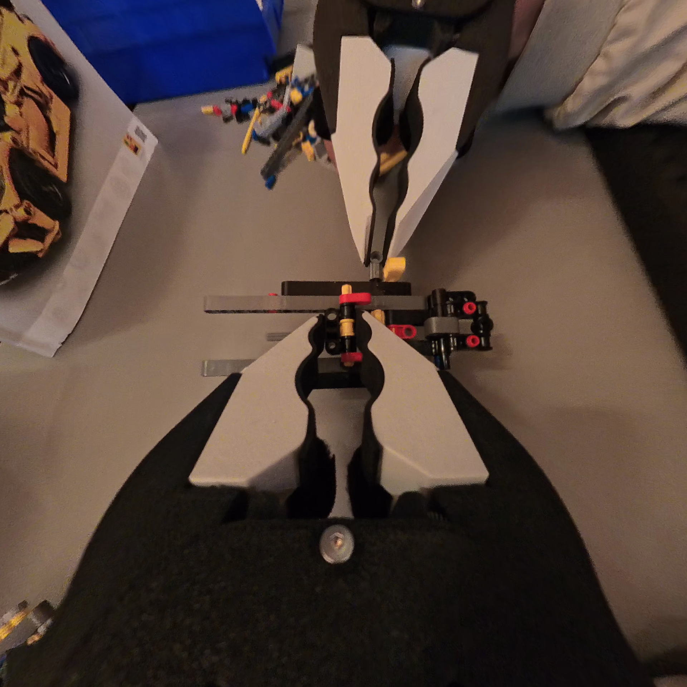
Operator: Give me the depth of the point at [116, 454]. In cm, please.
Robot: Roughly 19.2 centimetres.
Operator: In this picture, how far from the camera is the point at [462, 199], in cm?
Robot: Roughly 24.9 centimetres.
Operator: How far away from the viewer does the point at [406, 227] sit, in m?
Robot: Roughly 0.153 metres.
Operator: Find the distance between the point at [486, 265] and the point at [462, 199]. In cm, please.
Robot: Roughly 7.1 centimetres.
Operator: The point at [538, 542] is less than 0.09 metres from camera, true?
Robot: Yep.
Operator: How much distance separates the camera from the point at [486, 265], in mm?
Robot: Roughly 219 millimetres.
